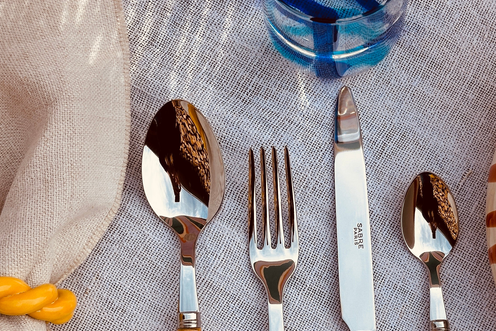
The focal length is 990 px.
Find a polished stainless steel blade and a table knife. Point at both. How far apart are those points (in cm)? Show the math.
Polished stainless steel blade: pixel (353, 219), depth ≈ 49.3 cm
Table knife: pixel (362, 330), depth ≈ 47.7 cm
Offset across the image ≈ 5.4 cm
Depth offset = 49.3 − 47.7 = 1.6 cm
Distance = √(offset across the image² + depth offset²) = √(5.4² + 1.6²) = 5.6 cm
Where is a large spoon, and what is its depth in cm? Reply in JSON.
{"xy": [187, 214], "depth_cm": 49.3}
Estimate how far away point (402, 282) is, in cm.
48.9
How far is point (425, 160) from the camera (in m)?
0.503
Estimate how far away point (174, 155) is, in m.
0.493
